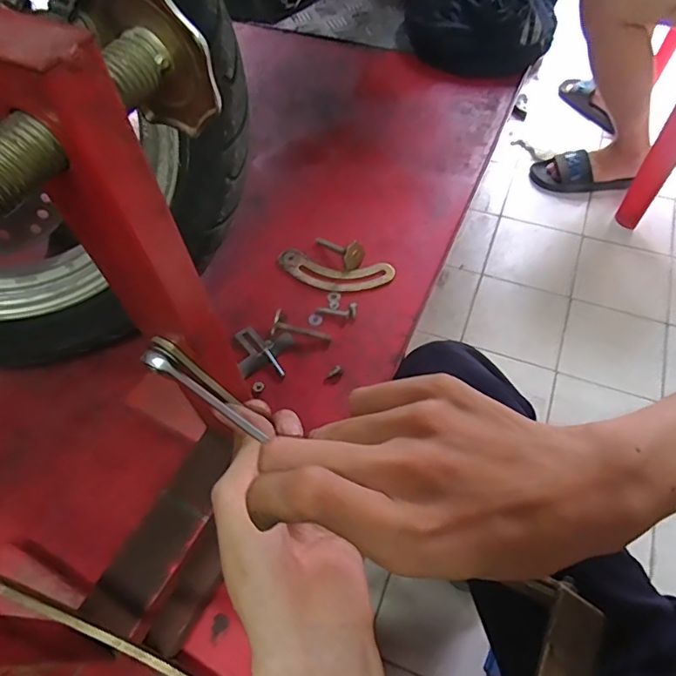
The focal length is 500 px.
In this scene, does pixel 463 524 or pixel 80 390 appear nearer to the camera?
pixel 463 524

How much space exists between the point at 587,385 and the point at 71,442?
3.071 feet

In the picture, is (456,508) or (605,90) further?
(605,90)

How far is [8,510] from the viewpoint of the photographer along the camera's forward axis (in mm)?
454

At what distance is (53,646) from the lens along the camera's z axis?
245 millimetres

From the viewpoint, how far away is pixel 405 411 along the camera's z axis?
191 mm

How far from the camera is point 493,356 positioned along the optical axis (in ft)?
3.48

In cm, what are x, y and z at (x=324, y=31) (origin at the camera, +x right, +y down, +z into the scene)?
(-2.4, -54.1, 89.1)

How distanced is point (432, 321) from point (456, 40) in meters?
0.54

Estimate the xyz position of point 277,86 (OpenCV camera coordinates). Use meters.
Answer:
(-0.096, -0.398, 0.799)

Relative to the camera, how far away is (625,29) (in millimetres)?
1015

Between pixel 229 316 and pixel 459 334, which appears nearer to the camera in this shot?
pixel 229 316

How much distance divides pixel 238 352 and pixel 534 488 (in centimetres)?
38.9

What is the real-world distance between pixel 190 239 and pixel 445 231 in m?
0.30

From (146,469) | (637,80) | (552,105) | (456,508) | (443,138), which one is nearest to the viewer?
(456,508)

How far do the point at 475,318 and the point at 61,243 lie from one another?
823mm

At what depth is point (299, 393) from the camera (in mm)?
492

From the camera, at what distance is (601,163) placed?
51.72 inches

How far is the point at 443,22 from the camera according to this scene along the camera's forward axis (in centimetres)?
81.0

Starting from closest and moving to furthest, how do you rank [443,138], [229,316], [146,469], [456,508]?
1. [456,508]
2. [146,469]
3. [229,316]
4. [443,138]

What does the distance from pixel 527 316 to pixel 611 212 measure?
0.42m

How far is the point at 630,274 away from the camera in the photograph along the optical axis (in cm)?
118.2

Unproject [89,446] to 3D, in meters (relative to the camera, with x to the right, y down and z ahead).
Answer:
(-0.239, 0.104, 0.483)
